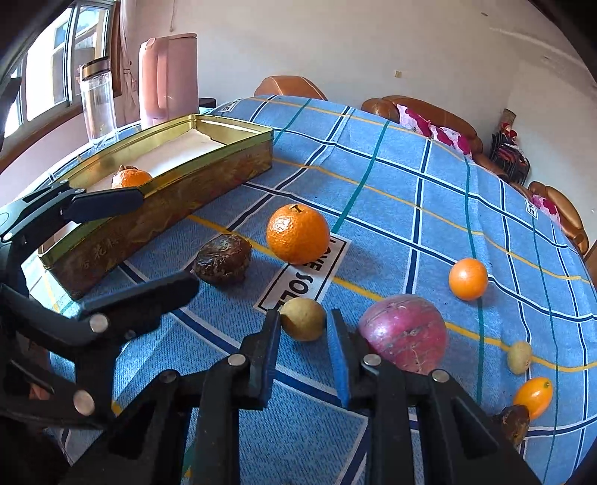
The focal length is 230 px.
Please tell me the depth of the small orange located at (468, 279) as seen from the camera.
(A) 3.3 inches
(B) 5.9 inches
B
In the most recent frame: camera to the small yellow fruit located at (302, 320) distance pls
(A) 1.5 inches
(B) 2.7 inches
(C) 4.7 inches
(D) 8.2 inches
C
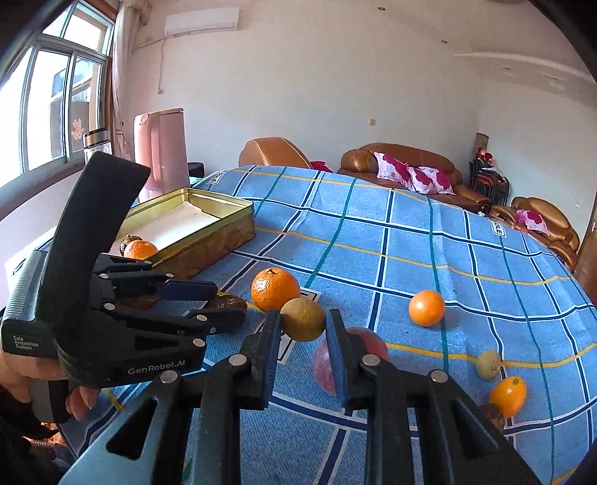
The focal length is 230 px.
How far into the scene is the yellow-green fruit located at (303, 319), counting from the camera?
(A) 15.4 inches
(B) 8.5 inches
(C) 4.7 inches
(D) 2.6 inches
C
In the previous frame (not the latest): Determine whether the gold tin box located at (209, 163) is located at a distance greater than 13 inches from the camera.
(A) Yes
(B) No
B
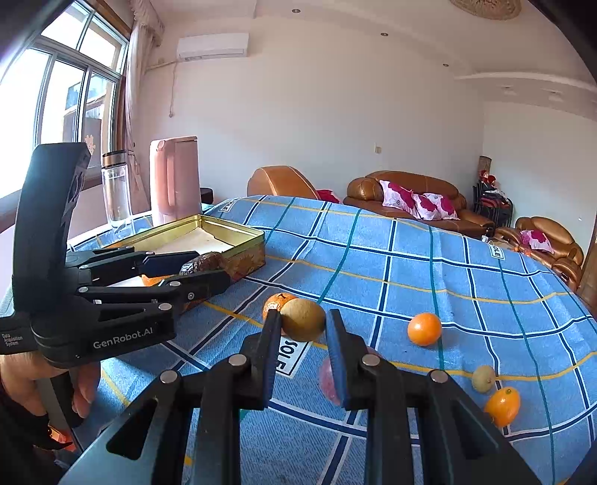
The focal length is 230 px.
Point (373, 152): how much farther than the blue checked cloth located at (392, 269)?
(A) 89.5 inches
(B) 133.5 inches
A
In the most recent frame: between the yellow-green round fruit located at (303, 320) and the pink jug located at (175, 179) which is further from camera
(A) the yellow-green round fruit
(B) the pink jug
B
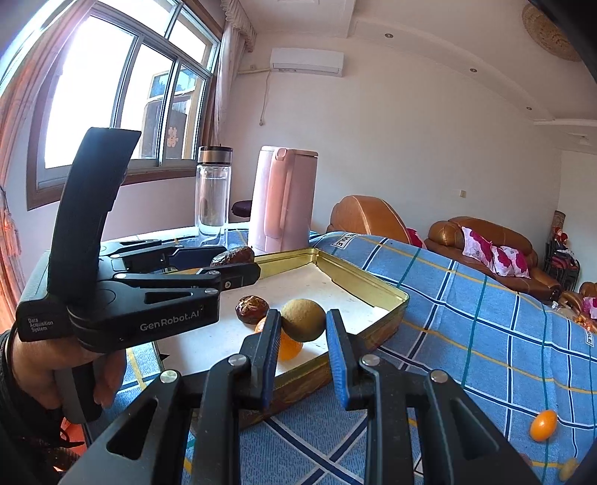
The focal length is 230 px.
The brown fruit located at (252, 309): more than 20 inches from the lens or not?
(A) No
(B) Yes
A
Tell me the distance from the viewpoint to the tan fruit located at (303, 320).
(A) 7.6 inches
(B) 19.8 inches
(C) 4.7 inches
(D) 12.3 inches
C
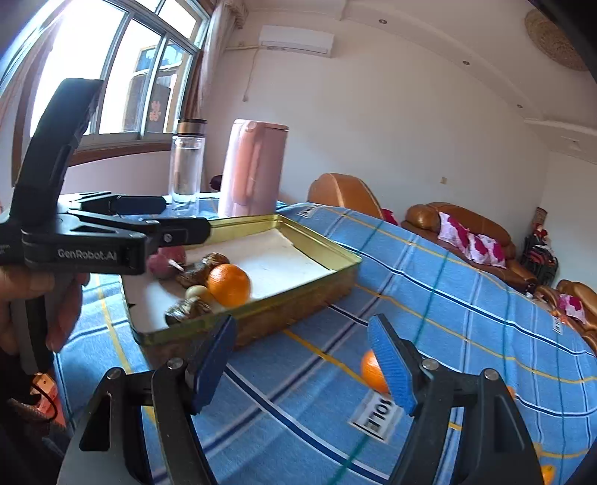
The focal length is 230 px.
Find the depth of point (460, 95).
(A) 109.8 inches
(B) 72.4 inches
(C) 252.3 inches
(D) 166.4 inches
B
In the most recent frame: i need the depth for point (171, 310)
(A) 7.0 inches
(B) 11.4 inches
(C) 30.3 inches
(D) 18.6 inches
A
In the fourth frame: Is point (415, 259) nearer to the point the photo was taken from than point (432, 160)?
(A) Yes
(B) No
A
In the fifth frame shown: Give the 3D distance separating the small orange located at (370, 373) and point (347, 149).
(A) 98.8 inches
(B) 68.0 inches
A
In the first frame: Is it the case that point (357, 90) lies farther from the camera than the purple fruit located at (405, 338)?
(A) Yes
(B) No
A
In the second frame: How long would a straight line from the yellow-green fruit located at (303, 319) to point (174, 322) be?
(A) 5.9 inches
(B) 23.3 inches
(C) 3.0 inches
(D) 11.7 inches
C
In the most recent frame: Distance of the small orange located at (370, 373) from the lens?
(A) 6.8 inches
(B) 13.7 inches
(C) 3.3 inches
A
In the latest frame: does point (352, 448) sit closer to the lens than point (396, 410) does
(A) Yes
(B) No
A
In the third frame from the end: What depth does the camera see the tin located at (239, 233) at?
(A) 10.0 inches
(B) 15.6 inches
B
